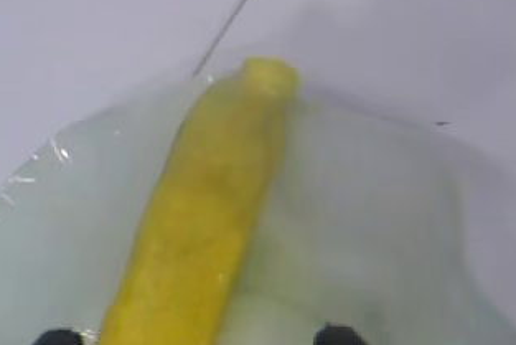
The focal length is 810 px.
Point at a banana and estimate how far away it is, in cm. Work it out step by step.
Location: (197, 218)
Endpoints: (111, 307), (216, 343)
Span in the image = √((216 − 111)² + (343 − 307)²) = 111 px
Actual span ≈ 3.7 cm
Distance from the camera = focal length × actual span / span in the image = 810 × 3.7 / 111 = 27.0 cm
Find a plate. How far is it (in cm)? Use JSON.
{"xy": [394, 251], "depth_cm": 27.6}
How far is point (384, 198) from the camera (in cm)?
28.4
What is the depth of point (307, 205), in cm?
29.5
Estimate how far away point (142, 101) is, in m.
0.343
